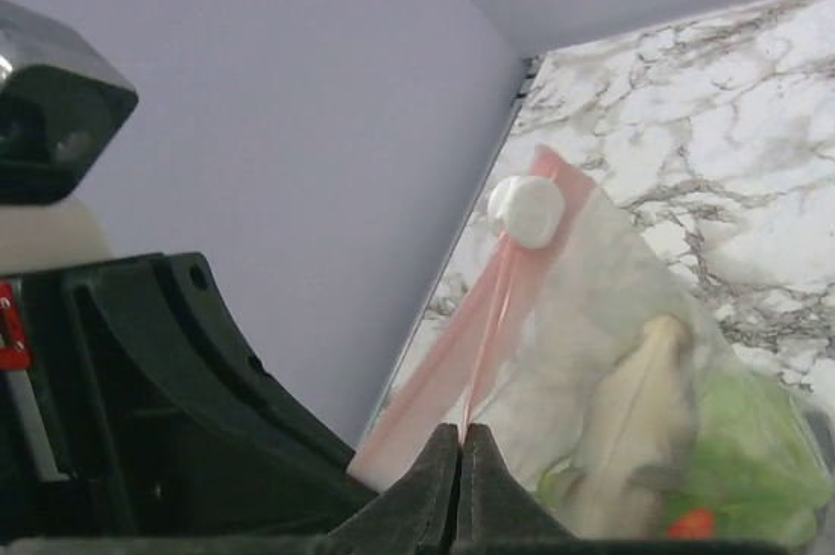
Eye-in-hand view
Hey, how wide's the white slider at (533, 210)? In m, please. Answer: 0.017 metres.
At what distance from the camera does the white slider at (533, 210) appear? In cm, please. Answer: 13.3 centimetres.
